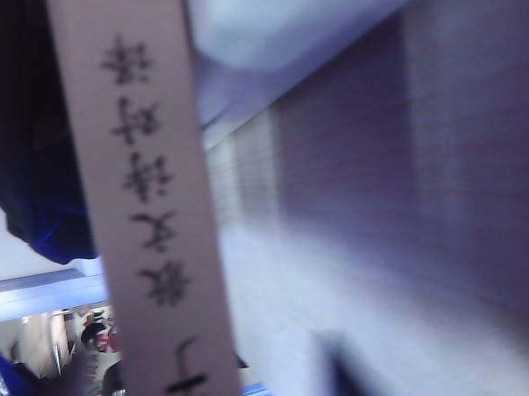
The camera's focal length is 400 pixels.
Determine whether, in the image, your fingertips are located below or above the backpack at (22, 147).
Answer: In the image, the fingertips are below the backpack at (22, 147).
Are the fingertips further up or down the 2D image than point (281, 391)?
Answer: In the 2D image, the fingertips appear further up.
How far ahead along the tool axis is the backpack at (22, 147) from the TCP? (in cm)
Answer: The backpack at (22, 147) is 20.0 centimetres ahead.
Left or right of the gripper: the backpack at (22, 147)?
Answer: For the backpack at (22, 147), it's left.
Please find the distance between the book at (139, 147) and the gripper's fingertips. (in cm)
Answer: It measures 6.0 centimetres.
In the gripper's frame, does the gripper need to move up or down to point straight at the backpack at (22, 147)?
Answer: You'd move down.
